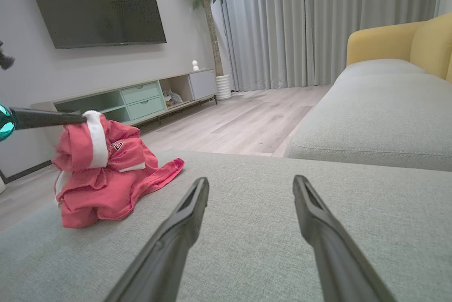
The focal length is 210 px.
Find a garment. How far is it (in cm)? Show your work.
Location: (103, 179)
Opposite edges: (70, 124), (134, 206)
Span in the image = √((134 − 70)² + (206 − 124)²) = 104 px
Physical span ≈ 13.9 cm
Depth = focal length × physical span ÷ span in the image = 210 × 13.9 ÷ 104 = 28.1 cm
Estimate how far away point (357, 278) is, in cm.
6.0
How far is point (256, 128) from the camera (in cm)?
180.5
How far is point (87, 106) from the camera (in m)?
1.877
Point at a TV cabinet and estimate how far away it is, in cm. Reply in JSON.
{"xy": [138, 101], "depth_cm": 203.6}
